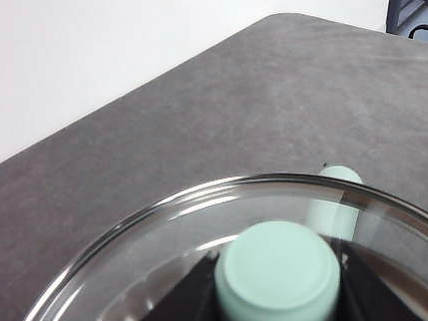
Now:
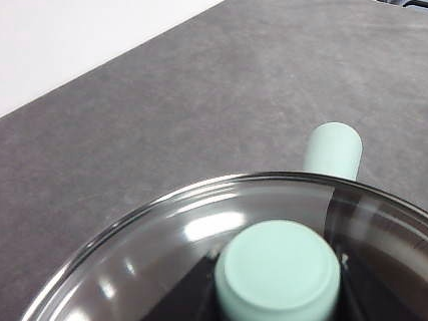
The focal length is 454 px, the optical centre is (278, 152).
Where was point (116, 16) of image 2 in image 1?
[136, 51]
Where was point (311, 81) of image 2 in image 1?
[319, 113]
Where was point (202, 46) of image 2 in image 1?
[216, 78]
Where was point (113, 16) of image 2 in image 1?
[133, 51]
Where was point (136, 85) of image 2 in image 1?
[154, 117]
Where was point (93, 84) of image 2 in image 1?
[113, 116]
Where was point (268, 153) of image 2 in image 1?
hidden
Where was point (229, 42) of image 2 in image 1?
[241, 74]
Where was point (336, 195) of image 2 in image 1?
moved
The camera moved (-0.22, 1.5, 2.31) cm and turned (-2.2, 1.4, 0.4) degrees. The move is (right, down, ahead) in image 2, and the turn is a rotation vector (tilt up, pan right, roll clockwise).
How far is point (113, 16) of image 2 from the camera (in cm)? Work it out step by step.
In image 1: (133, 51)
Lens distortion: small
Corrected for the turn = (133, 51) rotated by (2.2, -1.4, -0.4) degrees = (118, 33)
Disparity in y = 33 - 16 = 17 px
Pixels from centre = 33 - 152 = -119 px
Depth = (focal length · move down - pixels from centre · move ahead) / disparity = (454 · 1.5 - (-119) · 2.31) / 17 = (681 - (-274.89)) / 17 = 955.89 / 17 = 56.2 cm
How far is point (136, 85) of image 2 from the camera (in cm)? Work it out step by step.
In image 1: (154, 117)
Lens distortion: small
Corrected for the turn = (154, 117) rotated by (2.2, -1.4, -0.4) degrees = (141, 100)
Disparity in y = 100 - 85 = 15 px
Pixels from centre = 100 - 152 = -52 px
Depth = (focal length · move down - pixels from centre · move ahead) / disparity = (454 · 1.5 - (-52) · 2.31) / 15 = (681 - (-120.12)) / 15 = 801.12 / 15 = 53.4 cm
